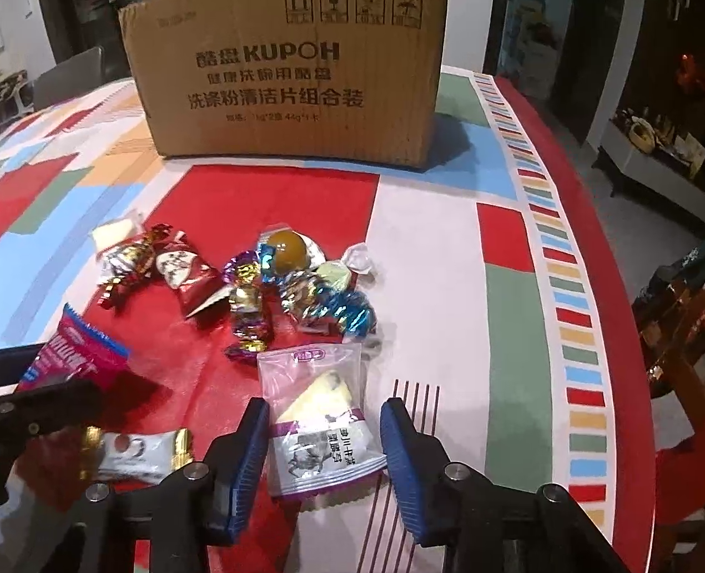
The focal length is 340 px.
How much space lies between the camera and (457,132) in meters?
0.298

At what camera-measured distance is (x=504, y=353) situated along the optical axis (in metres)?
0.153

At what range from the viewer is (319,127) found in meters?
0.226

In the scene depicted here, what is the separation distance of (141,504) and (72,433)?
3.65 inches

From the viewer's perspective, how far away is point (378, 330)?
16.0 centimetres

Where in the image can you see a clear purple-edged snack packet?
[321, 421]

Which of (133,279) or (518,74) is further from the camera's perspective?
(518,74)

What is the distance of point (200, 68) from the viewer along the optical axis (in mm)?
190

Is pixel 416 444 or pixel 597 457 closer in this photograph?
pixel 416 444

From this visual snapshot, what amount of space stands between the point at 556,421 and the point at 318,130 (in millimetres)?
231

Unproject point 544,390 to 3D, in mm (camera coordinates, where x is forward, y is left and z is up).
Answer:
(141, -93, -48)

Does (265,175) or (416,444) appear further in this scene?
(265,175)

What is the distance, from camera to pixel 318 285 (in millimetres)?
146

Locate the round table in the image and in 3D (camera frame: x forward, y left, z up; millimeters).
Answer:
(515, 321), at (165, -86, -17)

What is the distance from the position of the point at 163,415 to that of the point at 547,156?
0.371m

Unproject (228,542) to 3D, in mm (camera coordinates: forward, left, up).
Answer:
(57, 27, -57)

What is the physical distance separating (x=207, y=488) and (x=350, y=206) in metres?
0.184

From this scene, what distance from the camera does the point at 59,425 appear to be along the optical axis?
8.4 cm

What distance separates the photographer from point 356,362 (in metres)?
0.131
